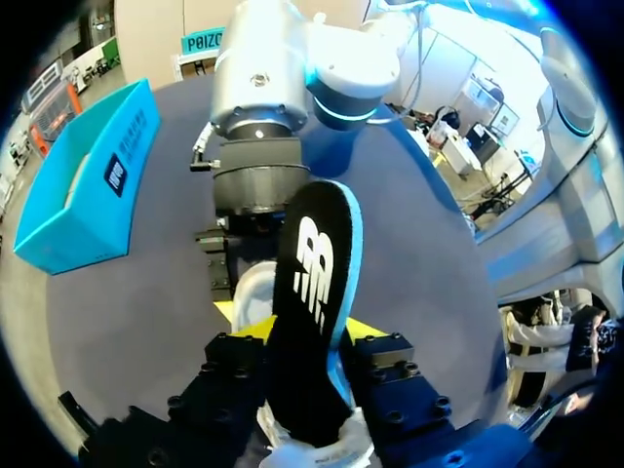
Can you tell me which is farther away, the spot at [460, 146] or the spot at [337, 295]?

The spot at [460, 146].

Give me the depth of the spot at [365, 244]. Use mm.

296 mm.

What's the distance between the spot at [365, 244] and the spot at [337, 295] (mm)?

225 mm.

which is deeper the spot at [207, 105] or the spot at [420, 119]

The spot at [420, 119].

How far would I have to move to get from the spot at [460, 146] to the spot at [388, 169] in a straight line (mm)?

2064 mm.

